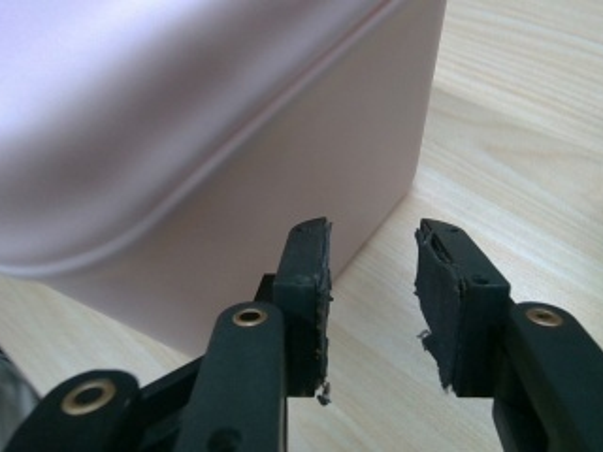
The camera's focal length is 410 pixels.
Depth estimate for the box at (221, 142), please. Seen from the camera, the box at (221, 142) lies at a depth of 7.6 centimetres.
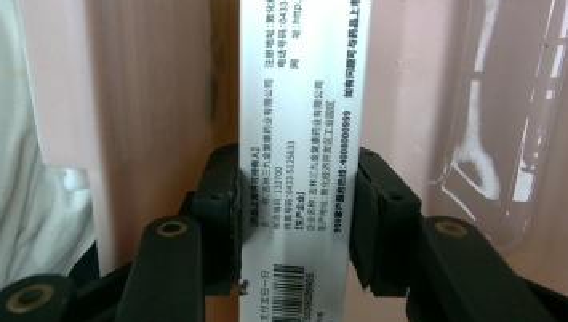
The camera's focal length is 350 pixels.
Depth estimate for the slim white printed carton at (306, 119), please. Seen from the camera, the slim white printed carton at (306, 119) lies at a depth of 7.9 centimetres.
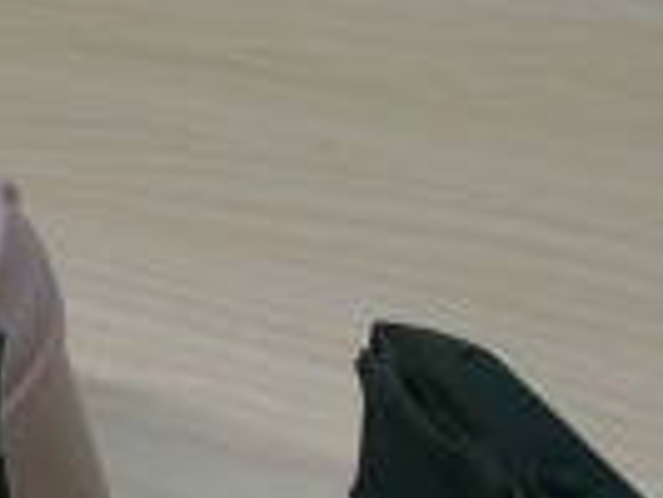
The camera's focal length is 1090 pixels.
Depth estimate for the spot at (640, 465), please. Seen from the camera, the spot at (640, 465) lies at a depth of 29.5 centimetres.
